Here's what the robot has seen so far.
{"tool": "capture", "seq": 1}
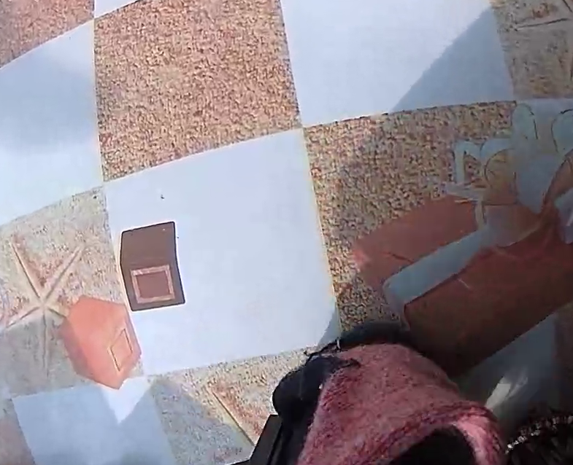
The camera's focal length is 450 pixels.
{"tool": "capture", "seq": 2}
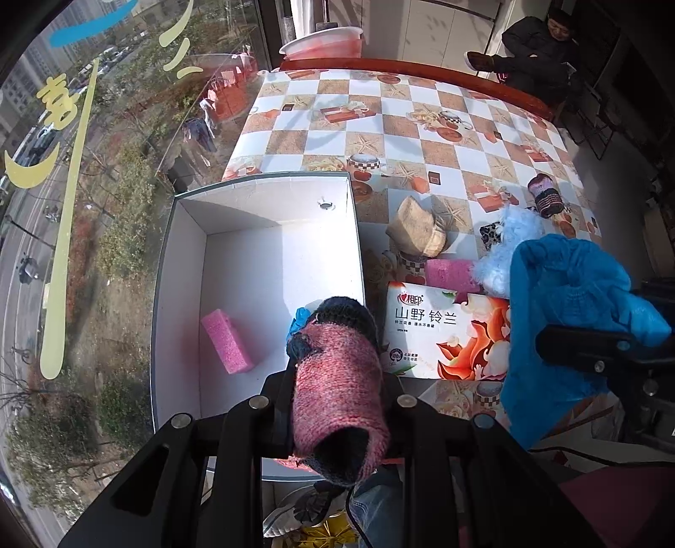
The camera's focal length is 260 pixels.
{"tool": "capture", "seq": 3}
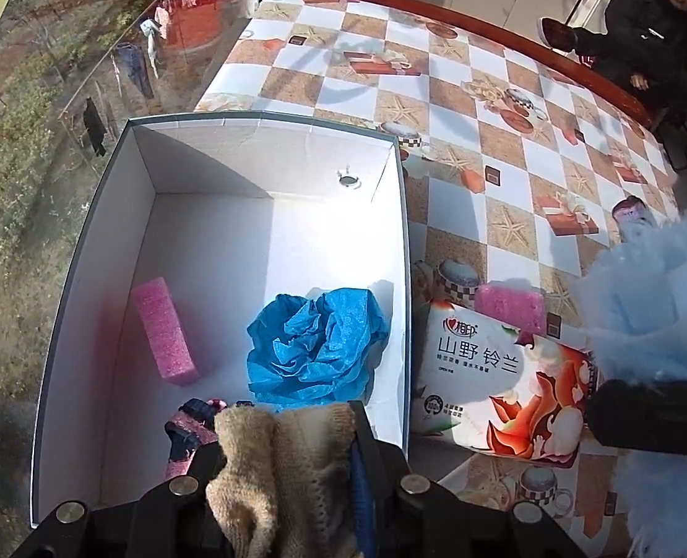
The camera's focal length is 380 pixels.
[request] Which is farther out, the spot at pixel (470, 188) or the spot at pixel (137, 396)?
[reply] The spot at pixel (470, 188).
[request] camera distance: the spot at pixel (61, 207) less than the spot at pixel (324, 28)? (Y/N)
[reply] N.
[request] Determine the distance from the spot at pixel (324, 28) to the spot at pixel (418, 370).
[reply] Approx. 19.2 inches.
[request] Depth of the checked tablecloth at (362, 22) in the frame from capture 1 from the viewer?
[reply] Approx. 5.0 inches.
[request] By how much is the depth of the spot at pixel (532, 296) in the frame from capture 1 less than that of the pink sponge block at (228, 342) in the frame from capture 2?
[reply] 5.2 inches.
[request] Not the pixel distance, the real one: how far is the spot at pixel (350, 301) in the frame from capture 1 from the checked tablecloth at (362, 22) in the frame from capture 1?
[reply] Approx. 3.4 inches.
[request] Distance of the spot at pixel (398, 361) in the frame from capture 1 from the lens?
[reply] Approx. 3.9 inches.
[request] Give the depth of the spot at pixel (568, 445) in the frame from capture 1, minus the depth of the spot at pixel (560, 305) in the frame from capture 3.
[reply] -10.1 inches.
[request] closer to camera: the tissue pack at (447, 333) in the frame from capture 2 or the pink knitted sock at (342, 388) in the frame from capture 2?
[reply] The pink knitted sock.
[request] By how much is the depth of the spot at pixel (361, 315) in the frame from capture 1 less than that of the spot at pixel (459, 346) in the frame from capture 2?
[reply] 3.9 inches.
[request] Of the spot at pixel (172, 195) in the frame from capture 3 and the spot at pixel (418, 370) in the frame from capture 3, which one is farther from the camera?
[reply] The spot at pixel (172, 195) in the frame from capture 3.
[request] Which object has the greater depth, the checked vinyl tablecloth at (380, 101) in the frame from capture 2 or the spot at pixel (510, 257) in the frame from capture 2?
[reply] The checked vinyl tablecloth at (380, 101) in the frame from capture 2.
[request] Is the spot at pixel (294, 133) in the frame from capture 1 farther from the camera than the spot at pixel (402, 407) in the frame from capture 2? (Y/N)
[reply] Y.
